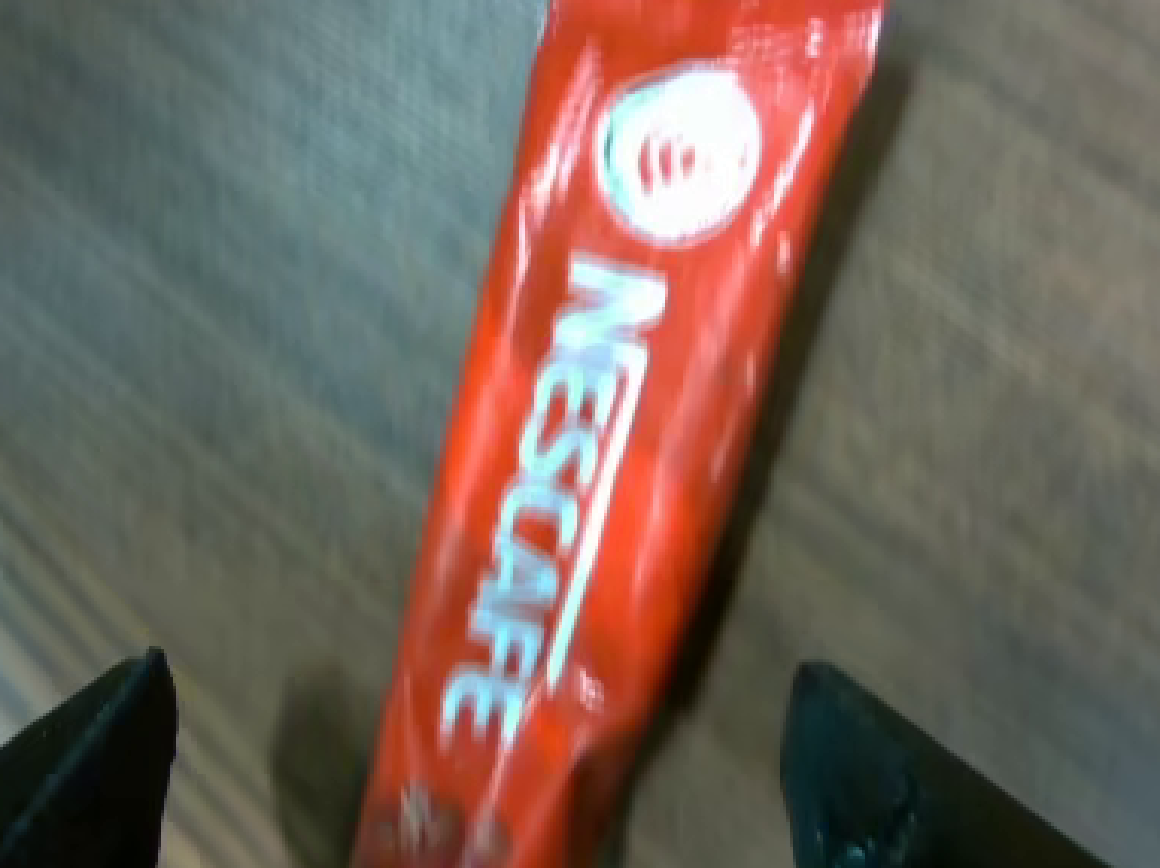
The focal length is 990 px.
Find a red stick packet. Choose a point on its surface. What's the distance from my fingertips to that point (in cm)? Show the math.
Where the fingertips would meet: at (477, 706), depth ≈ 9.5 cm
Red stick packet: at (715, 16), depth ≈ 9.2 cm
Forward = object depth - fingertip depth = 9.2 - 9.5 = -0.3 cm
Right of the fingertips ≈ 2.2 cm
Down from the fingertips ≈ -6.6 cm
Total distance = √(forward² + right² + down²) = √((-0.3)² + 2.2² + (-6.6)²) = 7.0 cm
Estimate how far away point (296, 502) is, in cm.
11.3
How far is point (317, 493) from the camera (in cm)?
11.2
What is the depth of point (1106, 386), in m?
0.092
